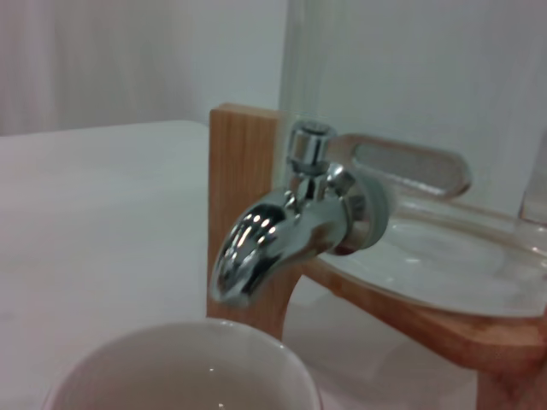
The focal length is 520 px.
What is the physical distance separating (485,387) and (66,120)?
3.251 feet

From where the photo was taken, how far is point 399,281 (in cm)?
19.1

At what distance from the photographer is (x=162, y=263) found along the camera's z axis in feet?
1.282

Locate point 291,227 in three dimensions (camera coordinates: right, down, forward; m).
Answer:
(0.004, 0.006, 0.161)

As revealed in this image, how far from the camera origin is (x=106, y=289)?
1.167 feet

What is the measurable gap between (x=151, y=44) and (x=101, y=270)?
1.463 feet

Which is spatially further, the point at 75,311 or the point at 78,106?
the point at 78,106

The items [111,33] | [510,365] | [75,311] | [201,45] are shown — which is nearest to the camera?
[510,365]

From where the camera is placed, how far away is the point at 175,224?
44.8 cm

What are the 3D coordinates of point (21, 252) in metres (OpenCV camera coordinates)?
(-0.192, 0.034, 0.389)

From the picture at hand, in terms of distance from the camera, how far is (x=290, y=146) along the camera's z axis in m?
0.162

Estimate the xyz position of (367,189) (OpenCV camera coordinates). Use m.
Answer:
(0.030, -0.006, 0.174)

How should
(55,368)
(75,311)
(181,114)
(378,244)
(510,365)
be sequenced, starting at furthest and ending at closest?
(181,114) > (75,311) > (55,368) > (378,244) > (510,365)

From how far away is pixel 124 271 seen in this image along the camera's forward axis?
14.89 inches

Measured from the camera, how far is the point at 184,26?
0.653m

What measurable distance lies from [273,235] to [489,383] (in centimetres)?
11.3

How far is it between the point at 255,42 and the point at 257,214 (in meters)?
0.449

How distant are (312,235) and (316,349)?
0.560ft

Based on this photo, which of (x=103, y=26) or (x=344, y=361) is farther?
(x=103, y=26)

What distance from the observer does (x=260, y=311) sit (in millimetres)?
286

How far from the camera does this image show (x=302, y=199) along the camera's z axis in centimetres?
16.4

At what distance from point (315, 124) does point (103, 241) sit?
0.299m

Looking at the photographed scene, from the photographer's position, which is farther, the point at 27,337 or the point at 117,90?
the point at 117,90
